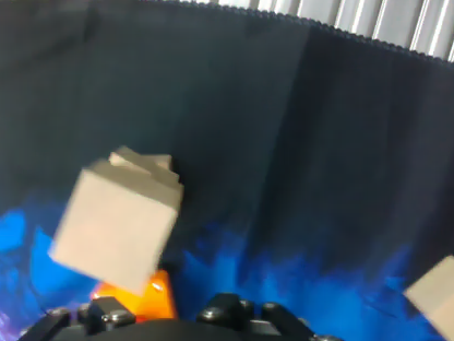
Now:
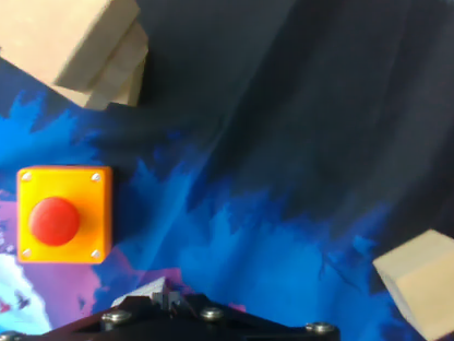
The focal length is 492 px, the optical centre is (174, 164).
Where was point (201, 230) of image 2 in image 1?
[252, 299]
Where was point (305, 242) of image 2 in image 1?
[343, 289]
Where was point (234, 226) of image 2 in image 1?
[280, 289]
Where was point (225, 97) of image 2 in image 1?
[247, 184]
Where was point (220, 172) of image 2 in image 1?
[258, 247]
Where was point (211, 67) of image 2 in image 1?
[229, 161]
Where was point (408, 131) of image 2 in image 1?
[412, 179]
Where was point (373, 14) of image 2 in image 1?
[360, 87]
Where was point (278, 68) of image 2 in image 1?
[288, 149]
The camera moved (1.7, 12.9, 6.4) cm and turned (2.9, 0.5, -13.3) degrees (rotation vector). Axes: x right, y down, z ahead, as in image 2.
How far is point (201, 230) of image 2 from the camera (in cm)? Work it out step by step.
In image 1: (252, 299)
Lens distortion: small
Without the rotation = (252, 299) rotated by (-2.9, -0.5, 13.3) degrees = (212, 340)
Disparity in y = 340 - 230 = 110 px
Pixels from centre = 340 - 164 = 176 px
Depth = (focal length * move down - pixels from centre * move ahead) / disparity = (492 * 12.9 - 176 * 6.4) / 110 = (6346.8 - 1126.4) / 110 = 5220.4 / 110 = 47.5 cm
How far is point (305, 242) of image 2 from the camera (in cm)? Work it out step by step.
In image 1: (343, 289)
Lens distortion: small
Without the rotation = (343, 289) rotated by (-2.9, -0.5, 13.3) degrees = (304, 351)
Disparity in y = 351 - 242 = 109 px
Pixels from centre = 351 - 164 = 187 px
Depth = (focal length * move down - pixels from centre * move ahead) / disparity = (492 * 12.9 - 187 * 6.4) / 109 = (6346.8 - 1196.8) / 109 = 5150 / 109 = 47.2 cm
